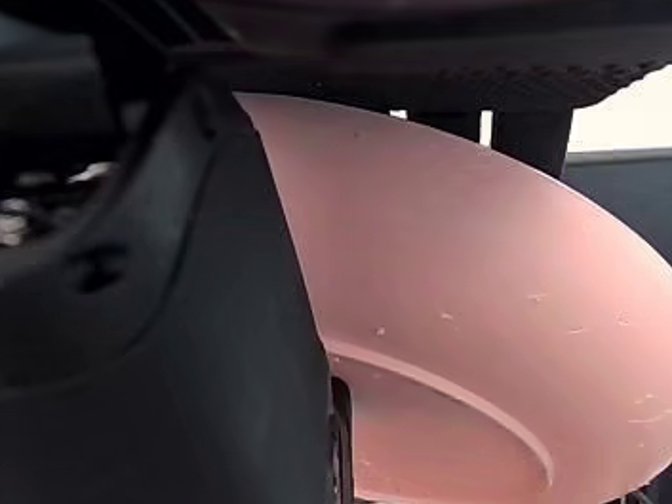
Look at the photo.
**Question:** At what distance from the camera does point 610,263 appear? Reply in plain English.
**Answer:** Roughly 9.4 cm.

**Question:** Find the real distance, not the image one, between point 610,263 and point 200,158. Reply in plain English.
**Answer:** About 7.1 cm, straight-line.

**Question:** Point 246,428 from point 391,263, distance? Reply in plain English.
**Answer:** Close to 3.6 cm.

**Question:** What distance is there between point 450,426 and point 535,252? Reply in plain English.
**Answer:** It comes to 7.6 cm.

**Question:** In this picture, how far from the camera is point 246,428? Reply in plain English.
**Answer:** 6.9 cm from the camera.

**Question:** Say which is more distant from the camera: point 450,426 or point 486,388. Reply in plain English.
**Answer:** Point 450,426 is further.

